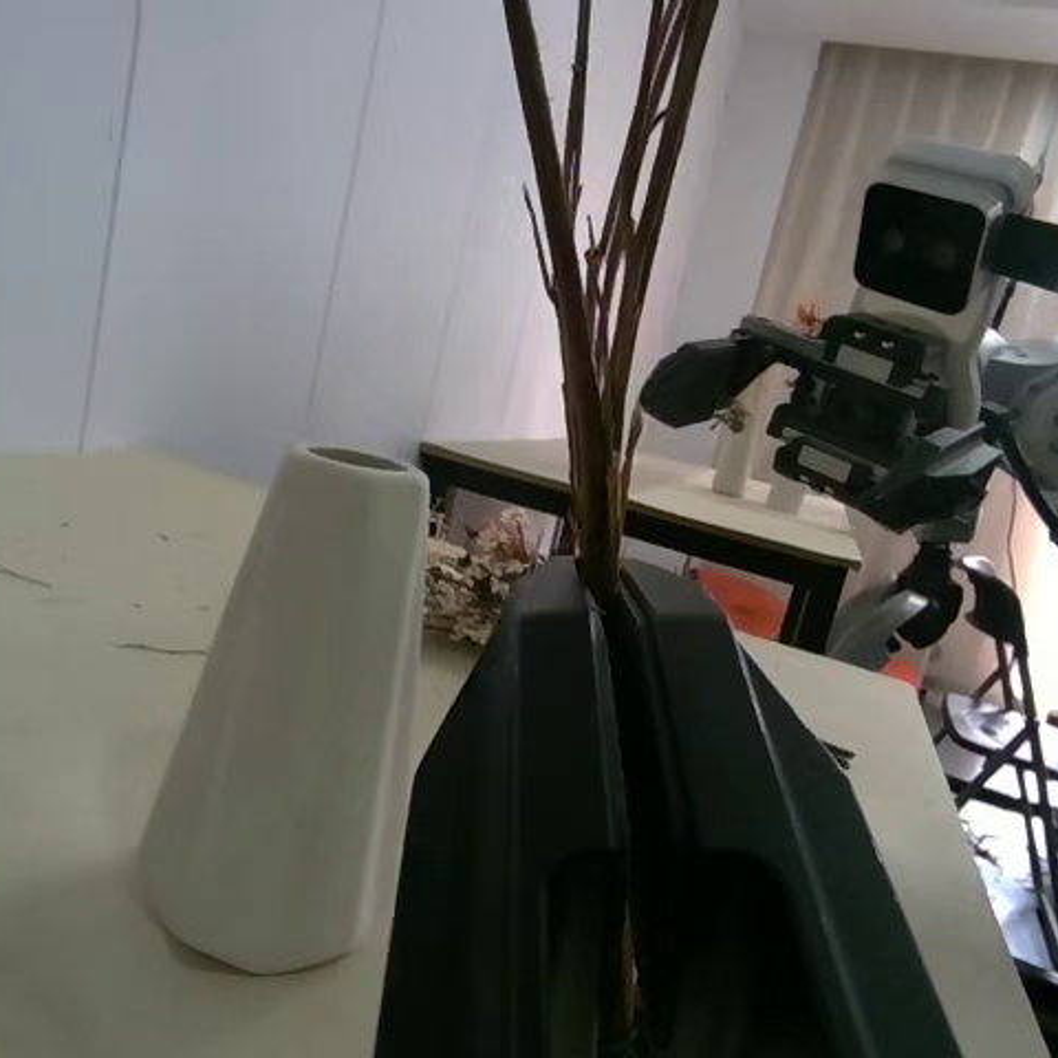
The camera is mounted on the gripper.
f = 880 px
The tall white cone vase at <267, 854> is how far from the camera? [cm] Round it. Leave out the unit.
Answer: 25
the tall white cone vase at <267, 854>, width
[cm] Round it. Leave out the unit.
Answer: 7
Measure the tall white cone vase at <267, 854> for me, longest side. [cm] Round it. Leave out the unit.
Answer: 15
